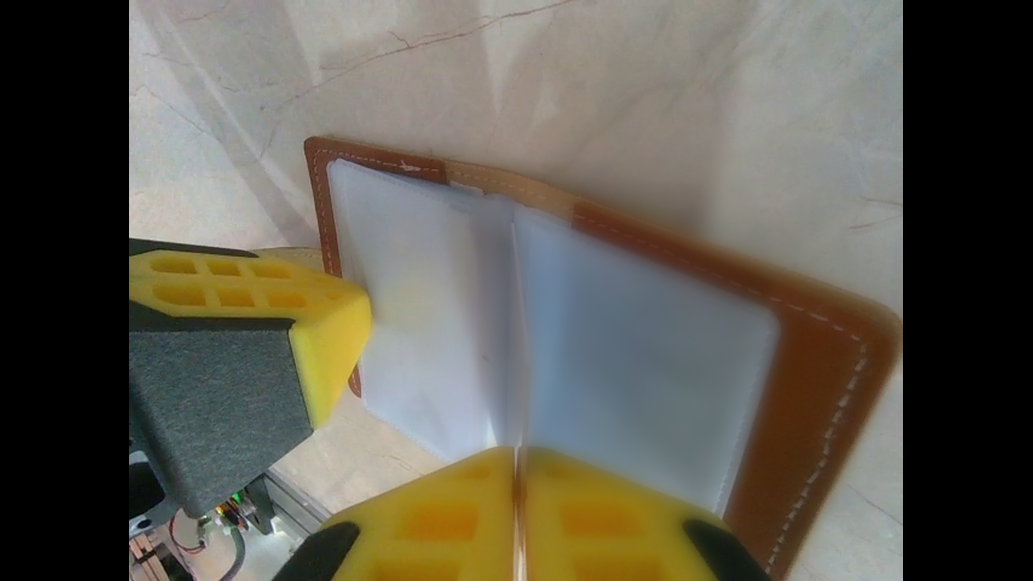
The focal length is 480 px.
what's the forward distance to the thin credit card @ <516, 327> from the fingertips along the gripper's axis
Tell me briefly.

3.3 centimeters more.

